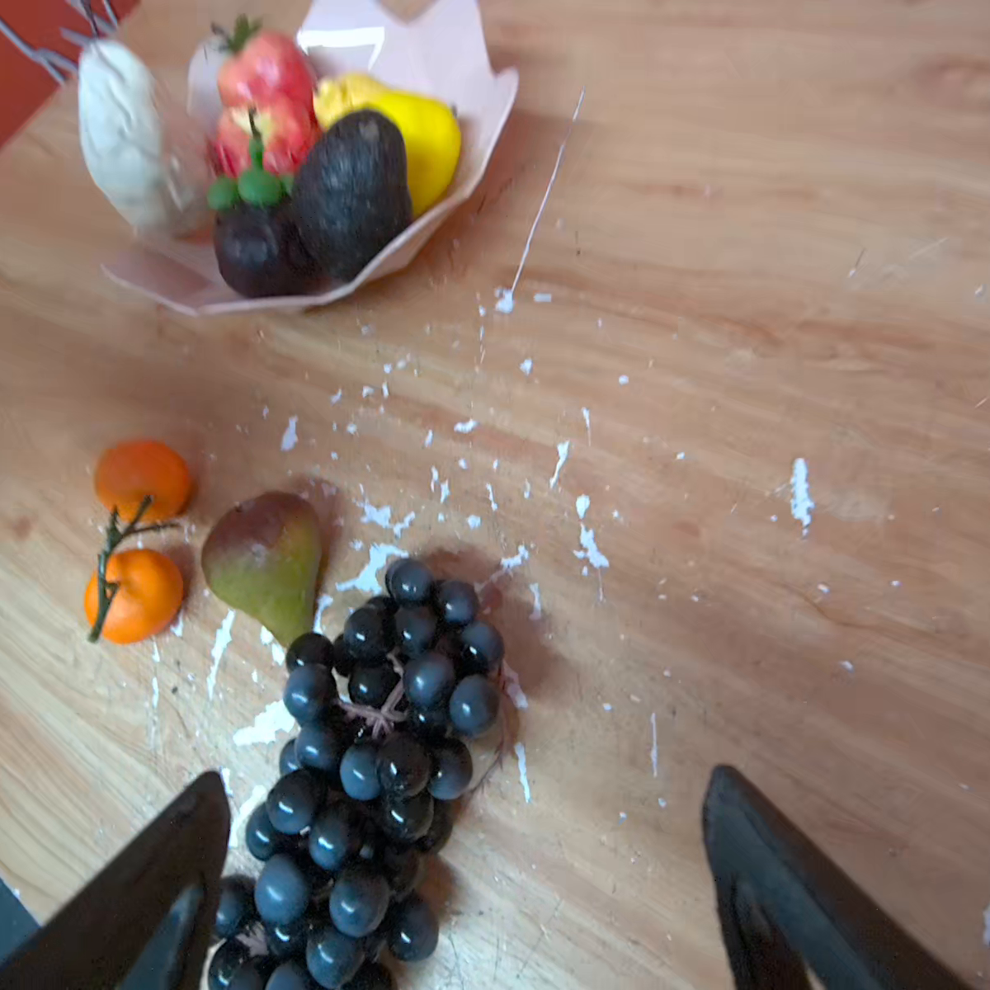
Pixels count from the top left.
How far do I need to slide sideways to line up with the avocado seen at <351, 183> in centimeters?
Left 5.5 centimeters.
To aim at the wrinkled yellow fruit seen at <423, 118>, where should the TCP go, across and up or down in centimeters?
Left 2.8 centimeters; up 11.8 centimeters.
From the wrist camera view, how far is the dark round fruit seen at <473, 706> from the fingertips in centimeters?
9.8 centimeters.
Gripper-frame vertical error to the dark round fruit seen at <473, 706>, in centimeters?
Down 6.1 centimeters.
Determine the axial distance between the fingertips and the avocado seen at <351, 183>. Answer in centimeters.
21.6 centimeters.
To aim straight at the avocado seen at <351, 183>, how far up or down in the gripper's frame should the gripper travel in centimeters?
Up 8.9 centimeters.
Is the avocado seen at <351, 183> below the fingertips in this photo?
No.
